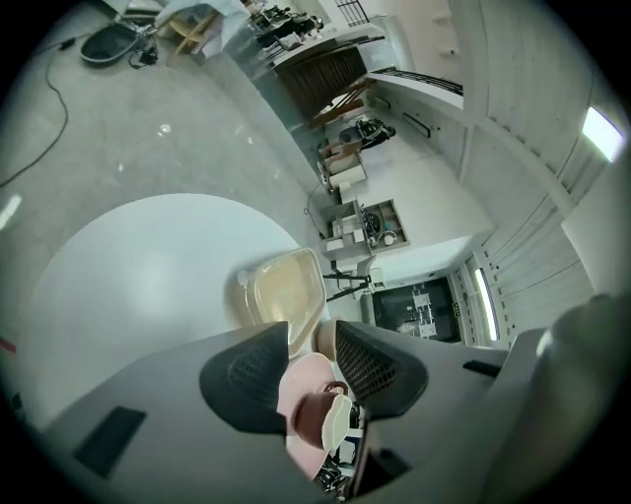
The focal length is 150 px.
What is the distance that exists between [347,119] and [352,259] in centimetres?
675.4

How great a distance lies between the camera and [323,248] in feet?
8.143

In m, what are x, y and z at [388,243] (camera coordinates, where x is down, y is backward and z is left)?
(-0.106, -2.148, -1.127)

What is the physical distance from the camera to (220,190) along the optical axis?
38.90 inches

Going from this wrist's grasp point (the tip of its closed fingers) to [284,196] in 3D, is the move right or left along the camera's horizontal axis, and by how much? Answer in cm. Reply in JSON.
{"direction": "left", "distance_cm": 39.9}

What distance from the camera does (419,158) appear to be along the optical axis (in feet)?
9.158

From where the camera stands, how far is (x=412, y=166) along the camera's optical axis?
9.186 ft

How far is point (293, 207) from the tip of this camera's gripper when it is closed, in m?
1.990

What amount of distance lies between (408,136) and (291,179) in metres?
3.924

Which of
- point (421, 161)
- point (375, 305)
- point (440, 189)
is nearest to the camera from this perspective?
point (440, 189)

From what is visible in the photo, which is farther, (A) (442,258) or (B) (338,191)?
(B) (338,191)

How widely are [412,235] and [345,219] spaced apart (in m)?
1.325

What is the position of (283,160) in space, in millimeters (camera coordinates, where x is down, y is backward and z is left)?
(-1297, -1943, 457)

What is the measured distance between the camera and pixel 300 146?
1896 mm

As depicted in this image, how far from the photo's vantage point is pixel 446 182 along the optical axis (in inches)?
89.88

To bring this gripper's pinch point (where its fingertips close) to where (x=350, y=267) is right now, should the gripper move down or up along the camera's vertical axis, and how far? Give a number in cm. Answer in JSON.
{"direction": "down", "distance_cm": 25.0}

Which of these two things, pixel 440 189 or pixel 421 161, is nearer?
pixel 440 189

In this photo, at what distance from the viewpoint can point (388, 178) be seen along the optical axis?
296.2cm

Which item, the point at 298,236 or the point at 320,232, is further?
the point at 320,232

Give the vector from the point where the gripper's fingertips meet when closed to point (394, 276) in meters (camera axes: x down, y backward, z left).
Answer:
(0.545, -3.109, -1.848)

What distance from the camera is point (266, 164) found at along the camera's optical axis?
5.206 feet

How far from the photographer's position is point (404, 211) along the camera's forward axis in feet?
8.152

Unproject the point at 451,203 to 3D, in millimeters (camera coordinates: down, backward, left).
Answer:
(-867, -2106, -2480)

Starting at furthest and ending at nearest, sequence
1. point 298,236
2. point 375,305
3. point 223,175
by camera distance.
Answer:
point 375,305
point 298,236
point 223,175

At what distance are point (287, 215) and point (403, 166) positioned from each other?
119.84 inches

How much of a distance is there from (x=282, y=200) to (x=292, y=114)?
1745 mm

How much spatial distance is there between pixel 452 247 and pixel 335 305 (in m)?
2.414
